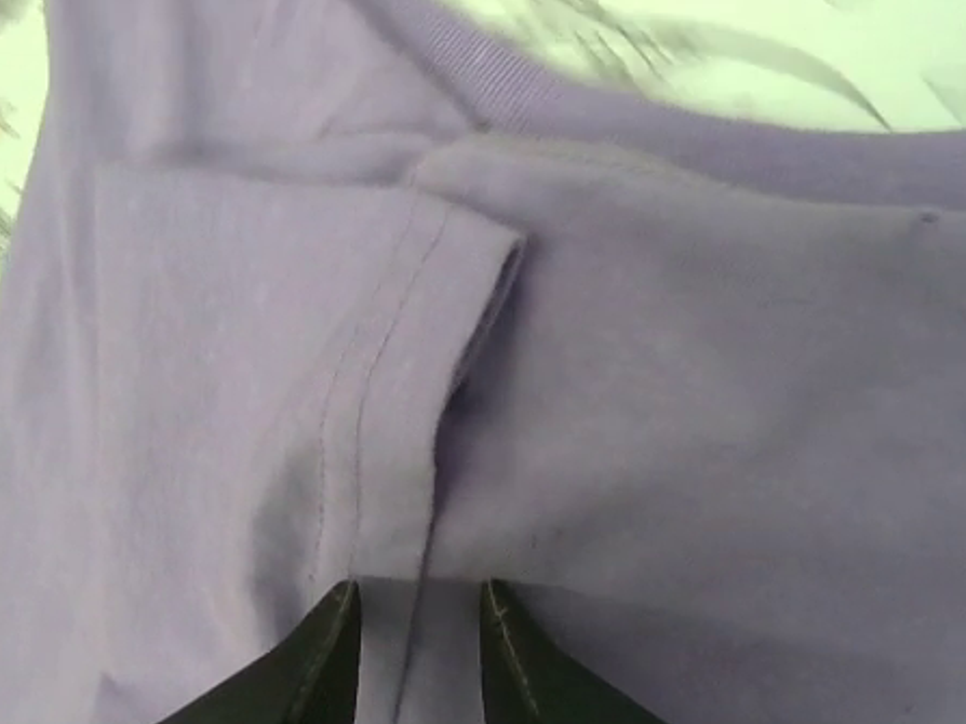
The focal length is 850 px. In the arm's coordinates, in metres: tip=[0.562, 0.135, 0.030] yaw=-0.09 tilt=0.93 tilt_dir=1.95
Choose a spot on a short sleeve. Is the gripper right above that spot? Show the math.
Short sleeve: at (275, 329)
Where the gripper would land: (432, 594)
Gap right in the picture ≈ -0.037 m
Gap up in the picture ≈ 0.049 m
Picture right, in the arm's axes = (cos(yaw), sin(yaw)) = (cos(-0.09), sin(-0.09)) = (0.996, -0.090)
Picture up, in the arm's axes = (-sin(yaw), cos(yaw)) = (0.090, 0.996)
Move = gap right * picture right + gap up * picture up = -0.037 * (0.996, -0.090) + 0.049 * (0.090, 0.996) = (-0.032, 0.052) m
Target = tip + move = (0.562, 0.135) + (-0.032, 0.052) = (0.530, 0.187) m
Length of the move = sqrt((-0.032)^2 + 0.052^2) = 0.061 m
Lined up (within 0.02 m)? 0.061 >= 0.02, so no
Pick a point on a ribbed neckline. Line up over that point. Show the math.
Ribbed neckline: at (664, 113)
Where the gripper would land: (432, 594)
Gap right in the picture ≈ 0.039 m
Gap up in the picture ≈ 0.078 m
Picture right, in the arm's axes = (cos(yaw), sin(yaw)) = (cos(-0.09), sin(-0.09)) = (0.996, -0.090)
Picture up, in the arm's axes = (-sin(yaw), cos(yaw)) = (0.090, 0.996)
Move = gap right * picture right + gap up * picture up = 0.039 * (0.996, -0.090) + 0.078 * (0.090, 0.996) = (0.046, 0.074) m
Target = tip + move = (0.562, 0.135) + (0.046, 0.074) = (0.608, 0.209) m
Length of the move = sqrt(0.046^2 + 0.074^2) = 0.087 m
Lined up to begin with (within 0.02 m)? 0.087 >= 0.02, so no
